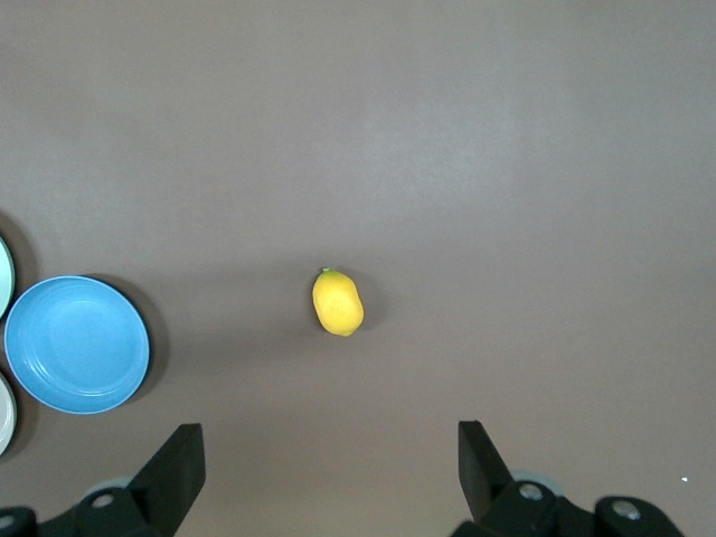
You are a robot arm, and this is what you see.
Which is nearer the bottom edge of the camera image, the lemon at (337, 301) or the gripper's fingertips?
the gripper's fingertips
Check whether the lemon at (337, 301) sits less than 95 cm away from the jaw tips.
yes
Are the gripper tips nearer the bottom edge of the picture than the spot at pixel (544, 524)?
no
